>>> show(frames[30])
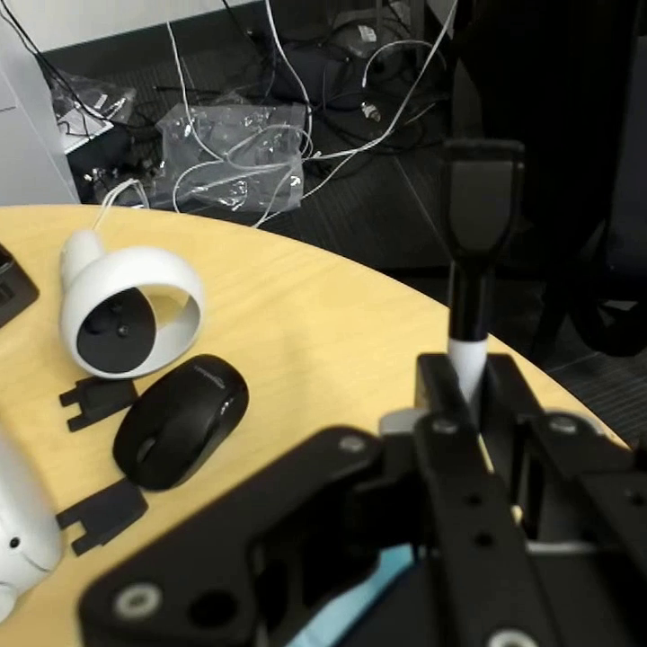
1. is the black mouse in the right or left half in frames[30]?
Left
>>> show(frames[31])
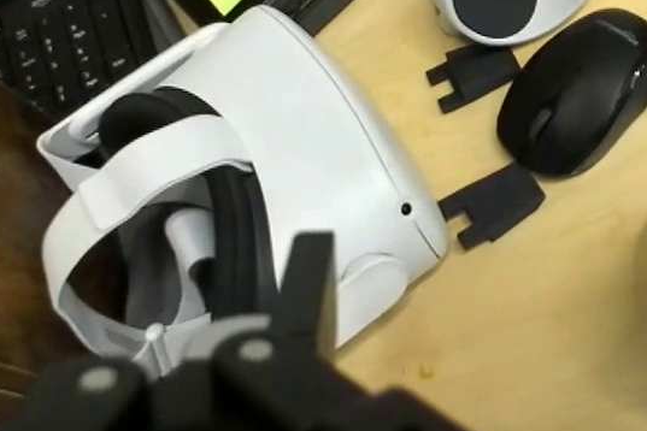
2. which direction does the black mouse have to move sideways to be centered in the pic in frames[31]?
Left
